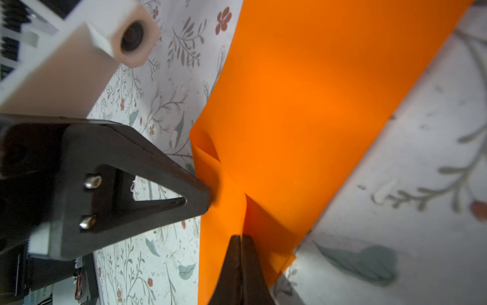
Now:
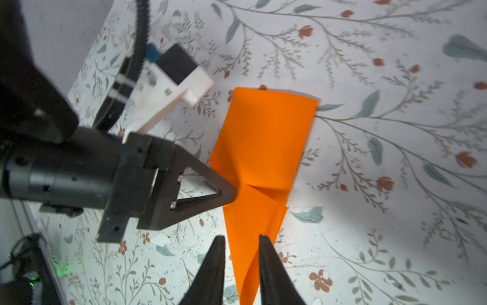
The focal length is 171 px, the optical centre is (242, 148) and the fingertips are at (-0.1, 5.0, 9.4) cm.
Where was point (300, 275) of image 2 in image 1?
out of view
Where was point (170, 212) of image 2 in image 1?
[81, 234]
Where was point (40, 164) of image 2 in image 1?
out of view
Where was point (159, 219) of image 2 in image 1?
[64, 244]
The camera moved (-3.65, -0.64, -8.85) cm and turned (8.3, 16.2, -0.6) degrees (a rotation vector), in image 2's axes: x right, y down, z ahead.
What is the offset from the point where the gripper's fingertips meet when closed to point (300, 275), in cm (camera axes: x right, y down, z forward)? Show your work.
In image 1: out of view, so can't triangulate
Depth by eye ≈ 15.3 cm
Right of the camera ≈ 5.3 cm
Down from the camera ≈ 10.7 cm
Offset = (right, down, depth) - fingertips = (5.3, 10.7, 15.3) - (-0.1, 5.0, 9.4) = (5.4, 5.7, 5.9) cm
Between the fingers? no
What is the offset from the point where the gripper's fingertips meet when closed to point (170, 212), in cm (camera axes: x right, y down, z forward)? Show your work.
In image 1: (81, 234)
Lens distortion: small
Without the rotation = (81, 234) rotated by (-8.3, -16.2, 0.6) degrees = (-85, 317)
Shift in x = -85 - 170 = -255 px
Pixels from centre = -85 - 242 = -327 px
Depth = (focal length * move right - pixels from centre * move ahead) / shift = (171 * (-3.65) - (-327) * (-8.85)) / (-255) = (-624.15 - 2893.95) / (-255) = -3518.1 / (-255) = 13.8 cm
Right of the camera ≈ -5.9 cm
Down from the camera ≈ 4.9 cm
Offset = (right, down, depth) - fingertips = (-5.9, 4.9, 13.8) - (-0.1, 5.0, 9.4) = (-5.8, -0.1, 4.4) cm
Between the fingers? no
